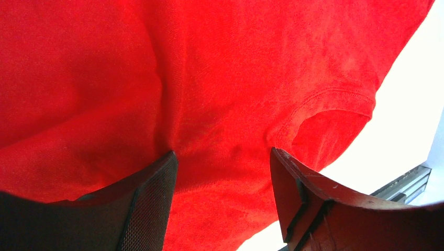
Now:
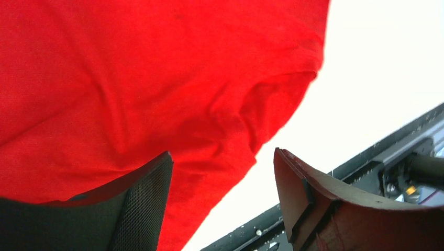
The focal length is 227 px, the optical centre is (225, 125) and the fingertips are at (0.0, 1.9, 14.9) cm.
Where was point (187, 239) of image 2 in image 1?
out of view
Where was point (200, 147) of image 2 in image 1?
[247, 179]
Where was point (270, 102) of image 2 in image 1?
[323, 138]
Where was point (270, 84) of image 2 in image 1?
[328, 118]
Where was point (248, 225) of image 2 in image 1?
out of view
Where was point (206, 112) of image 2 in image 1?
[263, 137]
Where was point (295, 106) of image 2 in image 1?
[344, 148]
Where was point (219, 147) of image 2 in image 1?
[267, 183]
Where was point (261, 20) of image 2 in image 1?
[340, 45]
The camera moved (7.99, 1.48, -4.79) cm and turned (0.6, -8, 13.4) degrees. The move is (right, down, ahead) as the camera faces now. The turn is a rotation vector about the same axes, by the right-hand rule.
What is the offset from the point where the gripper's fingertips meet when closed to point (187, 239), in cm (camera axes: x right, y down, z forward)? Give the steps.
Match in image 1: out of view, so can't triangulate
Estimated depth ≈ 23.1 cm
Right of the camera ≈ -4.0 cm
Down from the camera ≈ 11.7 cm
From the fingertips = (right, down, depth) - fingertips = (-4.0, 11.7, 23.1) - (0.0, 1.9, 14.9) = (-4.0, 9.8, 8.2) cm
If I closed now, would that point be between the fingertips? no
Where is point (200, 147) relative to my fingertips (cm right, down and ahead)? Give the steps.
Match in image 1: (247, 179)
Lens distortion: small
Without the rotation = (247, 179) rotated by (-0.6, 8, -13.4) degrees = (292, 172)
Disparity in x = 292 - 200 = 92 px
Pixels from centre = 292 - 225 = 67 px
Depth = (focal length * move right - pixels from centre * move ahead) / disparity = (227 * 7.99 - 67 * (-4.79)) / 92 = (1813.73 - (-320.93)) / 92 = 2134.66 / 92 = 23.2 cm
Right of the camera = (x - centre x) * depth / focal length = (200 - 225) * 23.2 / 227 = -2.6 cm
Down from the camera = (y - centre y) * depth / focal length = (147 - 125) * 23.2 / 227 = 2.2 cm
From the fingertips = (right, down, depth) - fingertips = (-2.6, 2.2, 23.2) - (0.0, 1.9, 14.9) = (-2.6, 0.3, 8.3) cm
If I closed now, would that point be between the fingertips? no
